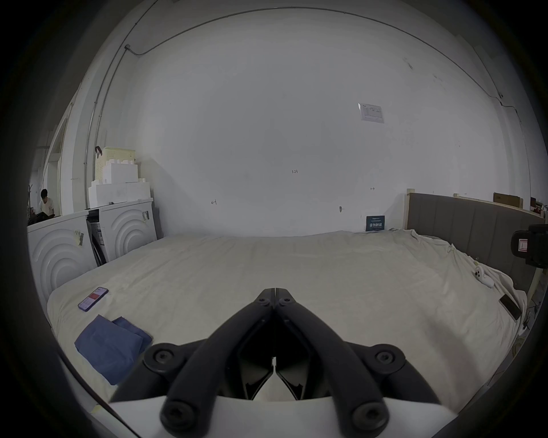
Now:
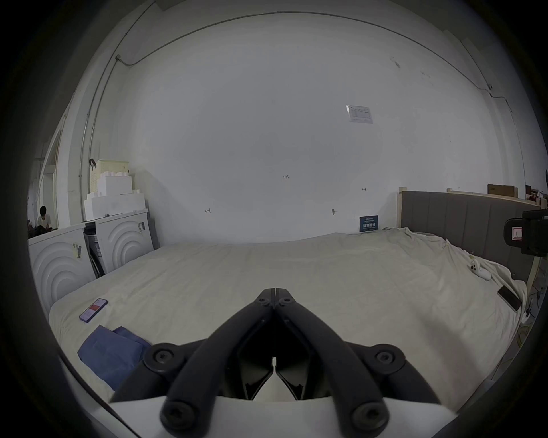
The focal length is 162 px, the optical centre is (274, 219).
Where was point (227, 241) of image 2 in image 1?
[232, 233]
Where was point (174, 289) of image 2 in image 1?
[177, 280]
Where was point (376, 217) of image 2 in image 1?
[382, 217]
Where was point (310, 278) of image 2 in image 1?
[317, 274]
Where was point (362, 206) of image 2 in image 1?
[370, 205]
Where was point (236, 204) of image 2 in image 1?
[243, 197]
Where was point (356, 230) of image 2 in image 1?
[363, 229]
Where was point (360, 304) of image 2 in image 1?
[367, 304]
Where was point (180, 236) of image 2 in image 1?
[184, 227]
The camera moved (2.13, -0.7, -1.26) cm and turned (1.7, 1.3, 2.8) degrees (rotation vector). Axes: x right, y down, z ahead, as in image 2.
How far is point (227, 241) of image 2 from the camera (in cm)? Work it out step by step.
Match in image 1: (232, 233)
Lens distortion: small
Corrected for the turn = (232, 233) rotated by (-1.7, -1.3, -2.8) degrees = (229, 240)
Disparity in x = 229 − 227 = 2 px, too small to triangulate
Depth ≈ 125.0 cm
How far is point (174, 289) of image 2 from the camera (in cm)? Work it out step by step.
Match in image 1: (177, 280)
Lens distortion: too large to triangulate
Depth ≈ 52.7 cm
